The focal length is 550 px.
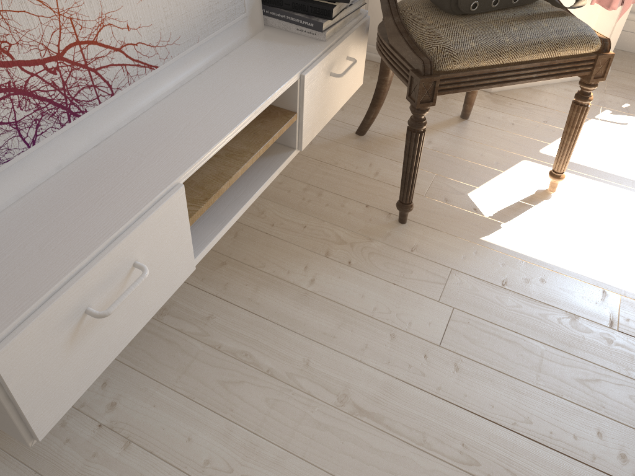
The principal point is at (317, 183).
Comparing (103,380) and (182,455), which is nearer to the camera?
(182,455)

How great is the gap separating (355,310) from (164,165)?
0.57 metres

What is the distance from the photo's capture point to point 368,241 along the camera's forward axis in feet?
4.48

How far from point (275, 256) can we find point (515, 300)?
56 centimetres

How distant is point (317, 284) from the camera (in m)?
1.25

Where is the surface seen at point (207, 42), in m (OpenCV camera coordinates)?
(-0.22, -0.28, 1.10)

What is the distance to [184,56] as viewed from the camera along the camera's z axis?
104 cm

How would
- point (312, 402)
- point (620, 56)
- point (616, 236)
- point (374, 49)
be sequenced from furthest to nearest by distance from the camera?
1. point (620, 56)
2. point (374, 49)
3. point (616, 236)
4. point (312, 402)

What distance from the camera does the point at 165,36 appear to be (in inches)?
38.6

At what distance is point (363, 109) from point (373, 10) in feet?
1.41

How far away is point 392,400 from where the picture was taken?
41.1 inches

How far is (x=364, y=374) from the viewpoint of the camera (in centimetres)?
108

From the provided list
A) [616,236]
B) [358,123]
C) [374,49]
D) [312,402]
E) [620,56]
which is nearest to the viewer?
[312,402]

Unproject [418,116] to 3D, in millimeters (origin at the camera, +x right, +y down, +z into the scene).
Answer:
(228, -149, 1231)

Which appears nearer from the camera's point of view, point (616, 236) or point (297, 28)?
point (297, 28)

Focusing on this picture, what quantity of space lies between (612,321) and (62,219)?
1133mm

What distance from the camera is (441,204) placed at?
149cm

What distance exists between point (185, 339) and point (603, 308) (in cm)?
93

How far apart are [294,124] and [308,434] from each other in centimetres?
61

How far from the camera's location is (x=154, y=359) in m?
1.09

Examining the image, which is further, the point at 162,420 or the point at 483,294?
the point at 483,294

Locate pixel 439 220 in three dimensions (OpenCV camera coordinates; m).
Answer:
(0.32, 0.10, 1.44)

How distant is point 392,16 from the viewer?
50.5 inches
